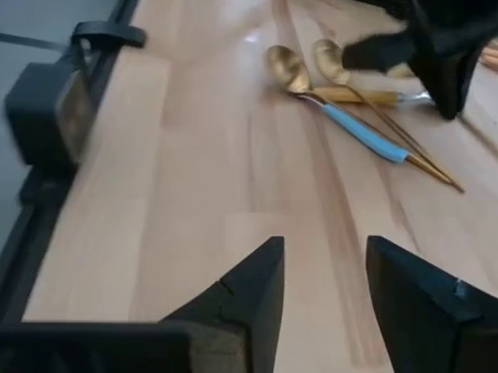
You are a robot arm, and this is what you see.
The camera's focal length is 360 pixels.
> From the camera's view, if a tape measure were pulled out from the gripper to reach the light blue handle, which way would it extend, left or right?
Right
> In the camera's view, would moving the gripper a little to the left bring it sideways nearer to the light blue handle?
No
